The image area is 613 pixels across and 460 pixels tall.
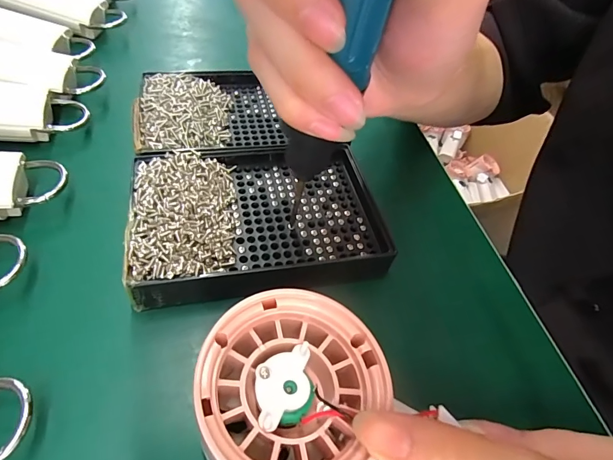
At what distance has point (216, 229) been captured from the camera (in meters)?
0.198

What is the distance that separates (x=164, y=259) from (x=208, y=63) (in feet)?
0.724

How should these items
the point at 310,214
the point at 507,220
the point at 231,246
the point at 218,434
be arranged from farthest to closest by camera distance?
the point at 507,220 → the point at 310,214 → the point at 231,246 → the point at 218,434

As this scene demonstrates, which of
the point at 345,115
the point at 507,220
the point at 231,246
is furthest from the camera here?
the point at 507,220

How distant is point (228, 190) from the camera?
21.9cm

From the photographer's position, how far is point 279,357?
132mm

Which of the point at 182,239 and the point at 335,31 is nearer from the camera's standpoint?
the point at 335,31

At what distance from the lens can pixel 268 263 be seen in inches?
7.74

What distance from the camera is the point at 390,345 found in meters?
0.197

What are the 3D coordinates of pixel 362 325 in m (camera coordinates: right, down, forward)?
(0.019, 0.034, 0.134)

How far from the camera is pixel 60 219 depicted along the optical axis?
0.678 feet

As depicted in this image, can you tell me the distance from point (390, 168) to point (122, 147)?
0.189 meters

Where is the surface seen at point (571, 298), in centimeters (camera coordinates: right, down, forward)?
(17.7, 4.6, 26.9)

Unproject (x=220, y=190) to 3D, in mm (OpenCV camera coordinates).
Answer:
(-50, -23, 215)

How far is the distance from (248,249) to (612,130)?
23.2cm

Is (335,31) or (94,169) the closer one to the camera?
(335,31)

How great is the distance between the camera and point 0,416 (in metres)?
0.146

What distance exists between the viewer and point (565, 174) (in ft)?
0.917

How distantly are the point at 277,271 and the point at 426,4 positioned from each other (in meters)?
0.122

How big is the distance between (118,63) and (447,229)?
0.951 feet

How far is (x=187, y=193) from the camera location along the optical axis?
0.660ft

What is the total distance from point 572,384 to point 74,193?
287 mm

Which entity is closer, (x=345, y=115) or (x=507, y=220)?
(x=345, y=115)
